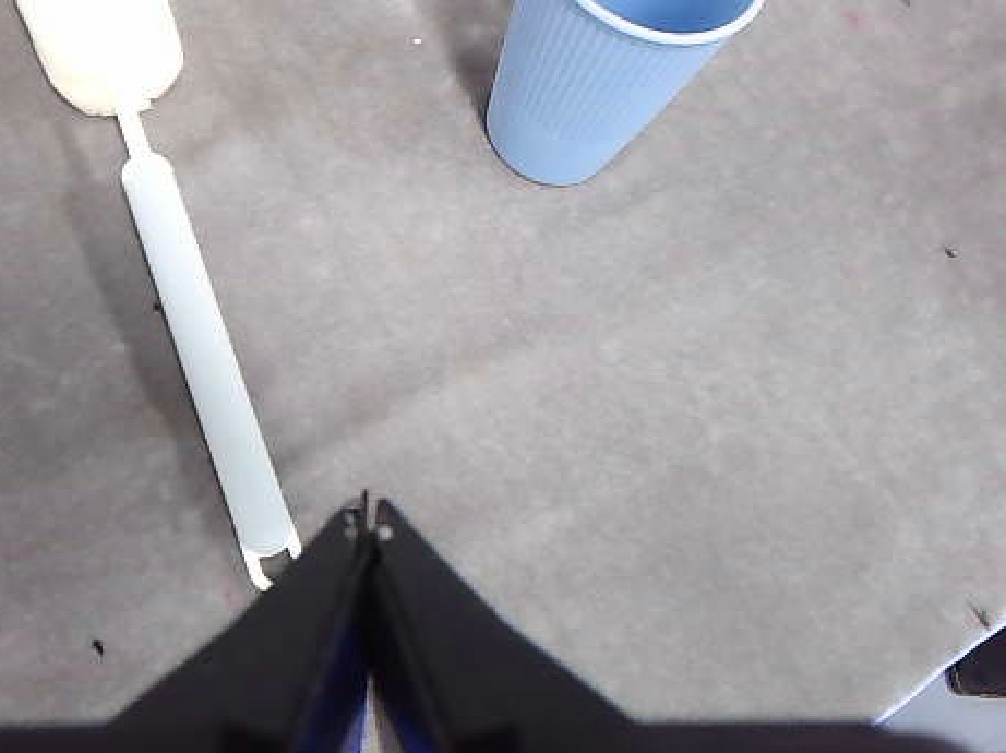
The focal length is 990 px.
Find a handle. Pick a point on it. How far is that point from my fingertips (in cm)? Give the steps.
Where the fingertips would meet: pixel (367, 533), depth: about 13.3 cm
Handle: pixel (247, 474), depth: about 33.6 cm
Forward = object depth - fingertip depth = 33.6 - 13.3 = 20.3 cm
Right of the fingertips: about -4.1 cm
Down from the fingertips: about 2.1 cm
Total distance = sqrt(forward^2 + right^2 + down^2) = sqrt(20.3^2 + (-4.1)^2 + 2.1^2) = 20.8 cm
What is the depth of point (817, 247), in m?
0.44
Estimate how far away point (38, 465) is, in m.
0.34
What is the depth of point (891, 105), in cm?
48.2
